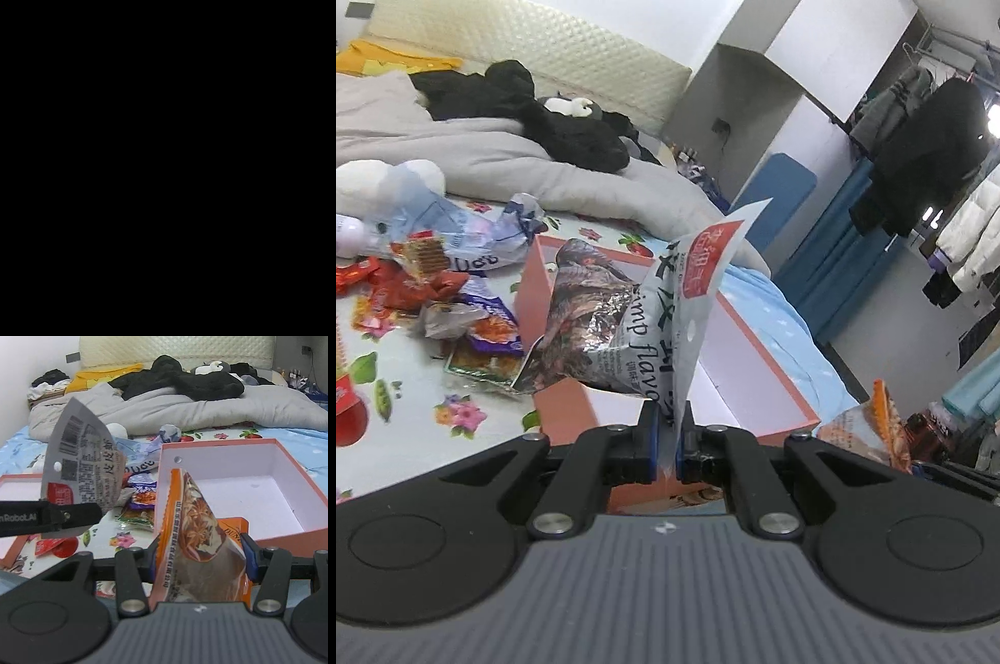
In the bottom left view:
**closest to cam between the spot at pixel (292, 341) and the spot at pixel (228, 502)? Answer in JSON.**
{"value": "spot at pixel (228, 502)"}

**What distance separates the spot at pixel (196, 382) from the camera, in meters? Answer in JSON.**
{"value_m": 1.037}

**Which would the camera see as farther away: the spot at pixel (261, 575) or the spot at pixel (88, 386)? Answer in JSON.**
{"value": "spot at pixel (88, 386)"}

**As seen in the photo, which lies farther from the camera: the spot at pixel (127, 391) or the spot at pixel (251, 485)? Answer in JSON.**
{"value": "spot at pixel (127, 391)"}

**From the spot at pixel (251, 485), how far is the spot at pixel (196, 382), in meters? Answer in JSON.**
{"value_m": 0.704}

